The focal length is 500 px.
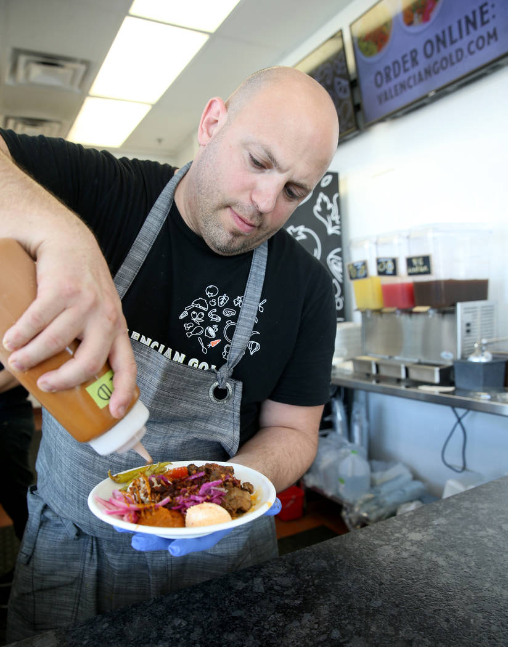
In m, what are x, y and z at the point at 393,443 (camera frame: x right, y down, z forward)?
(0.92, 0.79, 3.29)

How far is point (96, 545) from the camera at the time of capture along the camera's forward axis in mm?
1219

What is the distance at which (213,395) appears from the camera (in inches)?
49.1

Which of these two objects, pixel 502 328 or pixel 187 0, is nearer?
pixel 502 328

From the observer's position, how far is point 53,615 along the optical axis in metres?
1.21

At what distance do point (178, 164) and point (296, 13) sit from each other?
3.54 metres

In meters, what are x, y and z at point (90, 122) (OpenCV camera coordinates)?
(-1.72, -2.11, 5.24)

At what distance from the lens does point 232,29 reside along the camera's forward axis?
3.59m

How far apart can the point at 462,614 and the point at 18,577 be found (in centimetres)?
106

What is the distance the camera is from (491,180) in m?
2.55

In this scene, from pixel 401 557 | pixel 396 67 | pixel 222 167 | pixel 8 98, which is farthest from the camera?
pixel 8 98

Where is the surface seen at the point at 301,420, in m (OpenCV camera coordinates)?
(0.14, 0.28, 1.44)

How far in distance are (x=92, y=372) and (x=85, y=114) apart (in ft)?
16.6

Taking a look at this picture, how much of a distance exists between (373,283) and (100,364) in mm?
2250

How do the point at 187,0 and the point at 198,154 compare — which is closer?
the point at 198,154

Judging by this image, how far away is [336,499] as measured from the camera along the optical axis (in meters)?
3.02

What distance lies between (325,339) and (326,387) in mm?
144

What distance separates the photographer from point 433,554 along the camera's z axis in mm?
875

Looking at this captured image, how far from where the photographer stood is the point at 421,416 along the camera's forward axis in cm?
304

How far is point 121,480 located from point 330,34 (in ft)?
11.6

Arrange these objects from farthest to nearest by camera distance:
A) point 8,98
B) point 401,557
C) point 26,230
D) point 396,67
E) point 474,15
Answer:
point 8,98
point 396,67
point 474,15
point 401,557
point 26,230

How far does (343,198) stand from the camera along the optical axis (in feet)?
11.8

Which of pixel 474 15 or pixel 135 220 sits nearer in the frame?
pixel 135 220
